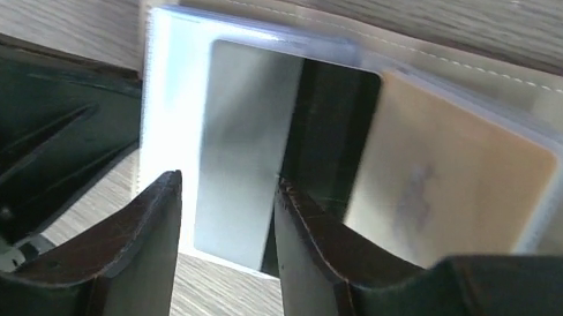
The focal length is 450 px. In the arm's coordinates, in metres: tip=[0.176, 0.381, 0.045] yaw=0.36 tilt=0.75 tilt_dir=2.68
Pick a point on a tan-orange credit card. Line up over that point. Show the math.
Tan-orange credit card: at (452, 182)
Spot straight below the gripper: (245, 172)
Error right in the image ≈ 0.065 m
Error up in the image ≈ 0.015 m (measured in the arm's xy plane; from this camera angle, the point appears below the landing spot)
Image right, in the arm's axes = (cos(yaw), sin(yaw)) = (cos(0.36), sin(0.36)) = (0.936, 0.352)
Image up, in the arm's axes = (-sin(yaw), cos(yaw)) = (-0.352, 0.936)
Move = error right × image right + error up × image up = 0.065 × (0.936, 0.352) + 0.015 × (-0.352, 0.936) = (0.056, 0.037) m
Target = tip + move = (0.176, 0.381) + (0.056, 0.037) = (0.232, 0.418) m
Distance to move = √(0.056² + 0.037²) = 0.067 m
Already lined up (within 0.02 m)? 0.067 ≥ 0.02, so no
